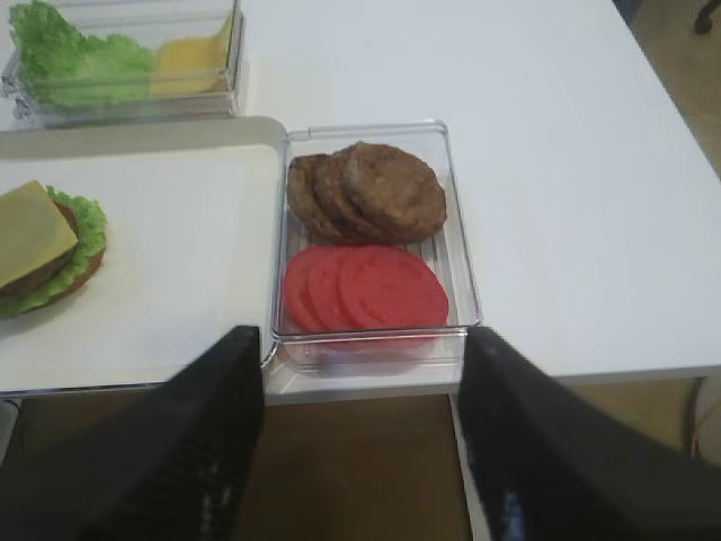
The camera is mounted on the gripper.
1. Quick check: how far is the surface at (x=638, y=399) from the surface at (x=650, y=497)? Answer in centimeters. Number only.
130.0
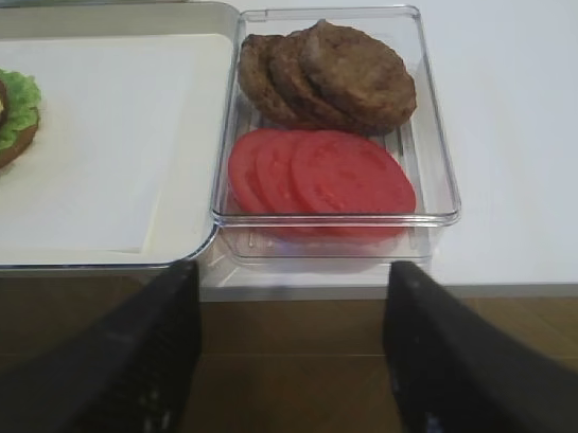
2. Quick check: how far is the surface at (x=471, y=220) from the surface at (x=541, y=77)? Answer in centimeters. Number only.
15.7
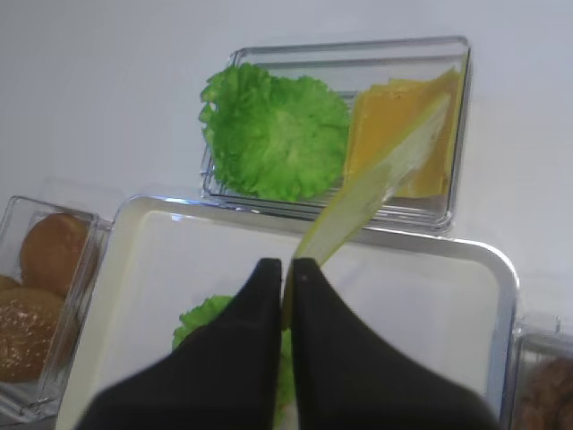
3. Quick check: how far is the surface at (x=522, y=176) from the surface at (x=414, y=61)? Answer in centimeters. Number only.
11.7
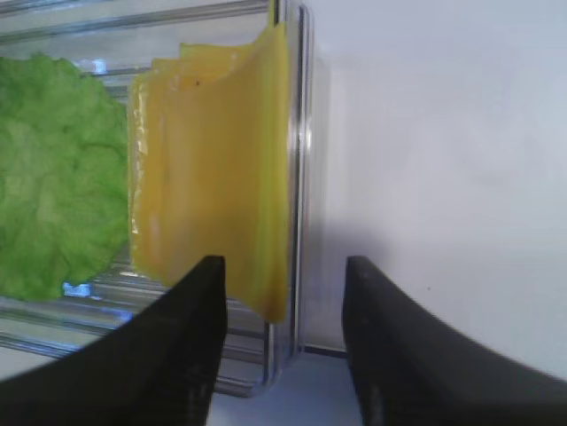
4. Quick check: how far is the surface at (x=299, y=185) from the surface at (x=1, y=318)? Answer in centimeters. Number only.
18.5
